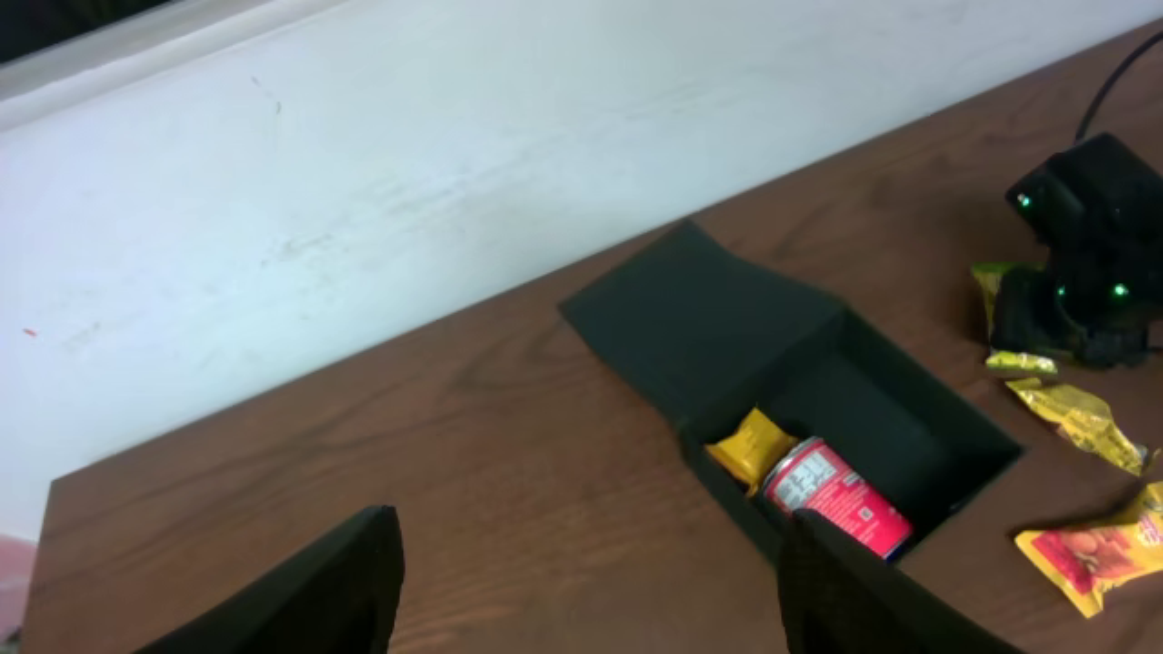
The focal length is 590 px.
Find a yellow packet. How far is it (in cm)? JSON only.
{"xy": [1063, 406], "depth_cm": 49.8}
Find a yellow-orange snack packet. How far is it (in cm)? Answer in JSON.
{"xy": [1093, 556], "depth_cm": 44.4}
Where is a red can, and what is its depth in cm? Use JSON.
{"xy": [813, 482], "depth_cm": 47.5}
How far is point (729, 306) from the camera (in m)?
0.612
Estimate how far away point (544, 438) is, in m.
0.621
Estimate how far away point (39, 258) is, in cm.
56.4
